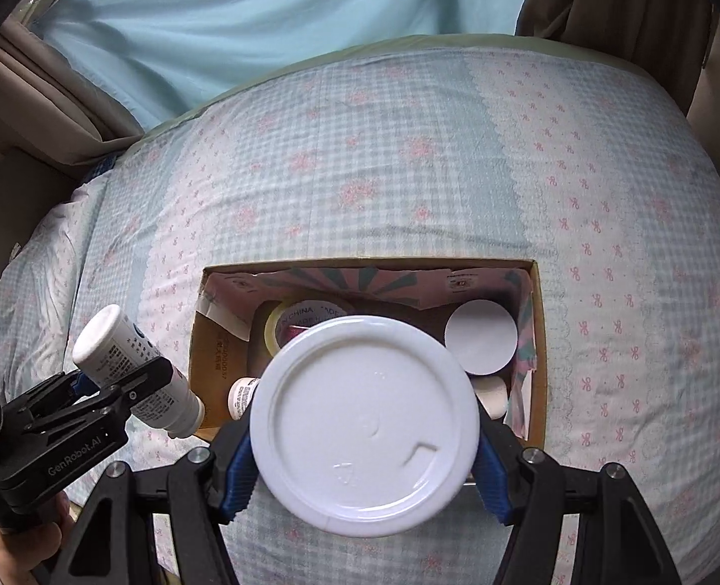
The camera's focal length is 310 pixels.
| direct distance pixel 598,375–pixel 568,448 (millimetres) | 85 |
| direct distance pixel 157,168–pixel 138,128 (millimetres) | 545 |
| direct distance pixel 142,341–pixel 142,259 (millimetres) | 447 |
| measured depth of pixel 142,259 (millimetres) | 486 |
| greater camera distance (pixel 157,168, pixel 568,448) | pixel 157,168 |
| distance camera to pixel 138,128 (millimetres) | 810 |
